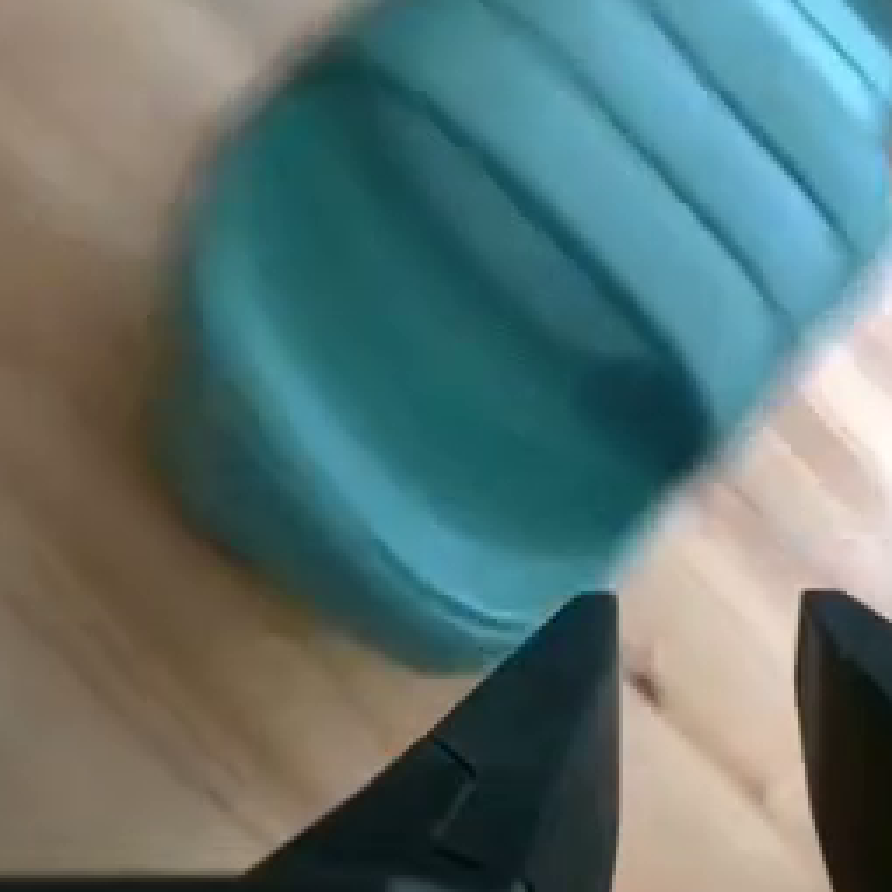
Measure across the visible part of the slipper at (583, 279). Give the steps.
True span ~ 9.5 cm
Edges: (319, 43), (747, 425)
Apparent span = sqrt((747 - 319)**2 + (425 - 43)**2) = 574 px
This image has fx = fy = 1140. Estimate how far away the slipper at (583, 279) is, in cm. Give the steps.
Distance = focal length * true span / apparent span = 1140 * 9.5 / 574 = 18.9 cm
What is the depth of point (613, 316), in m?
0.184
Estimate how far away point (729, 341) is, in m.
0.191
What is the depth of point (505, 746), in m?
0.072
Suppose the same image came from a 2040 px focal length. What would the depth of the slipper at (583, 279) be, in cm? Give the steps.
Distance = focal length * true span / apparent span = 2040 * 9.5 / 574 = 33.8 cm
